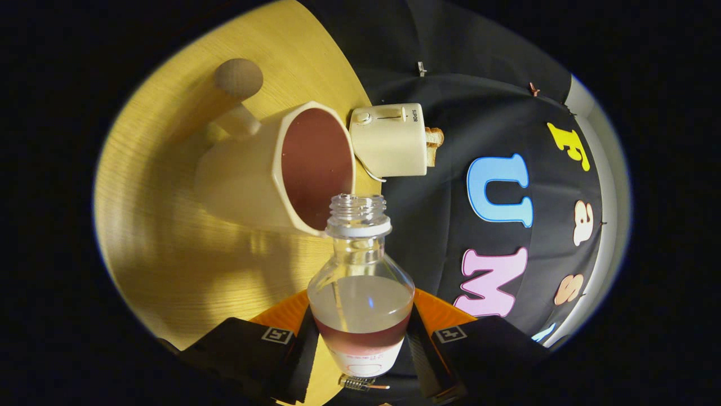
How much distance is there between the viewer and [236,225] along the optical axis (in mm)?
140

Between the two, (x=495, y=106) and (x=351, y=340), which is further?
(x=495, y=106)

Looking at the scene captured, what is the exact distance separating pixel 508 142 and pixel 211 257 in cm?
94.5

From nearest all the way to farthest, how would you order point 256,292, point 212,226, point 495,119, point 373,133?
point 212,226 → point 256,292 → point 373,133 → point 495,119

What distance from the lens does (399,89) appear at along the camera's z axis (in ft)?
2.452

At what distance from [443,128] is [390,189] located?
0.387 meters

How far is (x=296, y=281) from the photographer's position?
207 mm

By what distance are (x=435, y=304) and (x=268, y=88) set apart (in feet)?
0.998

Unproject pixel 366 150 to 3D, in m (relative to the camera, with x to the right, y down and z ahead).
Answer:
(0.004, -0.141, 0.361)

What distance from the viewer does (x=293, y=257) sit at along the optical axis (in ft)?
0.689

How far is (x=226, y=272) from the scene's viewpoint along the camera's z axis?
0.393 feet

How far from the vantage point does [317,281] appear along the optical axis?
0.316 feet

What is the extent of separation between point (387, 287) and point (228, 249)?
0.138m

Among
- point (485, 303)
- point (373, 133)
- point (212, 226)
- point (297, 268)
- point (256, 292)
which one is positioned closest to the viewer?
point (212, 226)

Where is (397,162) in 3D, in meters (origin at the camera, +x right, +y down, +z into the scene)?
(0.074, -0.123, 0.395)

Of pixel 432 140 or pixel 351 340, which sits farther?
pixel 432 140

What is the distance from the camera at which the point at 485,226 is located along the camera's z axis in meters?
0.555

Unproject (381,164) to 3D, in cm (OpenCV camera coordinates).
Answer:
(3.7, -12.2, 41.5)

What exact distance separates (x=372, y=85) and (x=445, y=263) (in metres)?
1.003

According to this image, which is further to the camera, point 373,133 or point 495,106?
point 495,106

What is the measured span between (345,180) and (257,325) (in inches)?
5.01

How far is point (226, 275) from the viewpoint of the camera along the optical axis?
0.391ft

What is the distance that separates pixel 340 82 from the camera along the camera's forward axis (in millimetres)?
356
